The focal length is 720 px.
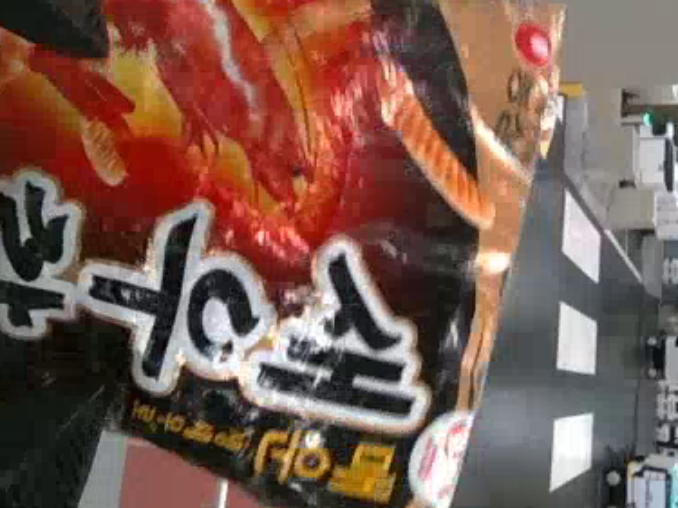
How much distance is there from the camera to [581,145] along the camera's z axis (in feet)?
18.64

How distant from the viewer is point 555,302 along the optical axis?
5473mm

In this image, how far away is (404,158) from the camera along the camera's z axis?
7.37 inches

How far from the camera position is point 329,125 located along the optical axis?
19.0cm

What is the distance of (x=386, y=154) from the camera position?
187 millimetres

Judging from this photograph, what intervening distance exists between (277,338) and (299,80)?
0.229 feet

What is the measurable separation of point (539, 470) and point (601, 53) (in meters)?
4.00

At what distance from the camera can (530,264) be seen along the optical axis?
488.1 cm

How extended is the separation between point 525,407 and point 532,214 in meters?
1.31

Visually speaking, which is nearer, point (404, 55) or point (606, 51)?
point (404, 55)

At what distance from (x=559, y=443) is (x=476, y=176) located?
19.139ft

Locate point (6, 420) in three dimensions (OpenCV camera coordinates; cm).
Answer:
(-6.7, 3.3, 14.9)

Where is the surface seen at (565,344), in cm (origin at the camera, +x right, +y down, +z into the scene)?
(182.2, 72.7, 569.2)

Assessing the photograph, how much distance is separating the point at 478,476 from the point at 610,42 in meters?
2.93

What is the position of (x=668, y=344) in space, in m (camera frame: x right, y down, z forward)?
(4.559, 1.256, 9.675)

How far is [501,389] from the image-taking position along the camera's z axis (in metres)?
4.34

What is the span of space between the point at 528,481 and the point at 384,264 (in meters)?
5.06

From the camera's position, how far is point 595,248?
6.69 m

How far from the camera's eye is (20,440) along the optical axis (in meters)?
0.14
